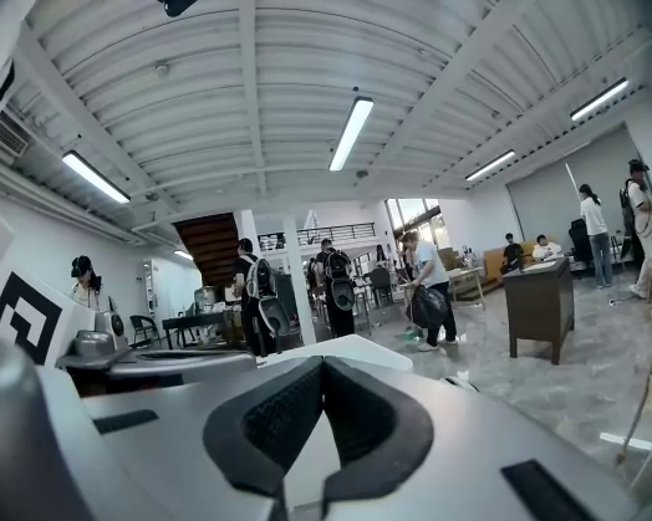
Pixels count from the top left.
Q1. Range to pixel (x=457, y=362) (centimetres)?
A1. The depth is 148 cm.

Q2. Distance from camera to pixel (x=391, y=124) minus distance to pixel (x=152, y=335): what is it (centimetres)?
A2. Something like -94 cm.

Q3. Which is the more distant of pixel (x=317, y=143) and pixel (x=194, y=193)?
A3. I think pixel (x=194, y=193).

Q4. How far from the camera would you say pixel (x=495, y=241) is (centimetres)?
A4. I'd estimate 357 cm.

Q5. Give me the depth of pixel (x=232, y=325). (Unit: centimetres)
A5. Roughly 273 cm.

